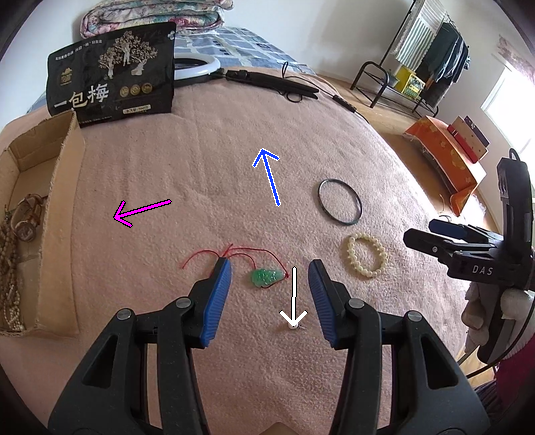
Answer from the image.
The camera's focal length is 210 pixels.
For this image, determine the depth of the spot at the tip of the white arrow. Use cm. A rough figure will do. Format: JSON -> {"answer_cm": 16}
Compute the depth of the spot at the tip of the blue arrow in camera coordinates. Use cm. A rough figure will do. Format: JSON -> {"answer_cm": 27}
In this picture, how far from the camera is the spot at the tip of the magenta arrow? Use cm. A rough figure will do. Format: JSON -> {"answer_cm": 17}
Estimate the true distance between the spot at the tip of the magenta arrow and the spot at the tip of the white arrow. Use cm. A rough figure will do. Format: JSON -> {"answer_cm": 20}
